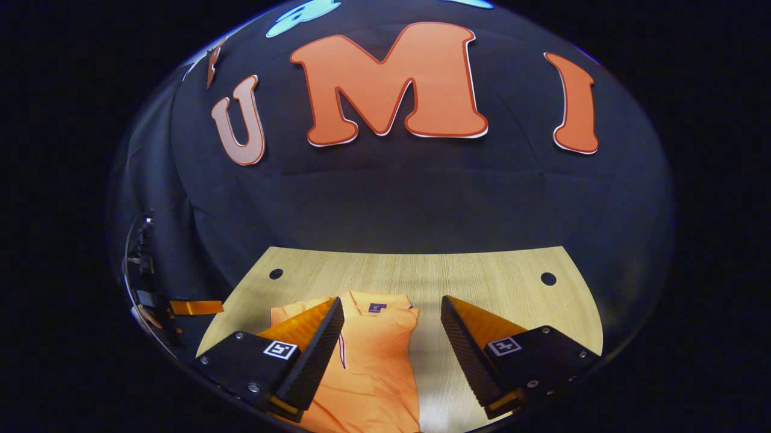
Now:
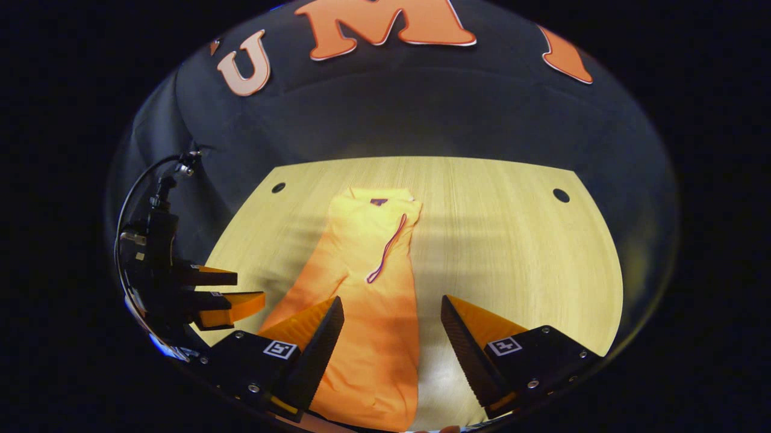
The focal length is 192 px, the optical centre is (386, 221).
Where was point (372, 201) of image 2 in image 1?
[371, 305]
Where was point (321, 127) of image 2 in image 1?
[320, 220]
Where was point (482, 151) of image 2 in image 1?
[476, 246]
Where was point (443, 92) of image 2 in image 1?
[443, 196]
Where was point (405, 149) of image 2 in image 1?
[402, 247]
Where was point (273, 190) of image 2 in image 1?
[271, 275]
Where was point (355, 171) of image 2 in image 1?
[353, 266]
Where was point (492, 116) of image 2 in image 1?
[489, 216]
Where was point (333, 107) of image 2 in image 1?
[332, 204]
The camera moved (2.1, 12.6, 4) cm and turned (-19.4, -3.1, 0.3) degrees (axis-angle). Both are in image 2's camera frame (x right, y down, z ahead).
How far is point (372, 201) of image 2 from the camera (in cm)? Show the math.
In image 1: (371, 305)
Lens distortion: too large to triangulate
Estimated depth ≈ 43.4 cm
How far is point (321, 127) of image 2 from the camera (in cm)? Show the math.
In image 1: (320, 220)
Lens distortion: too large to triangulate
Estimated depth ≈ 47.3 cm
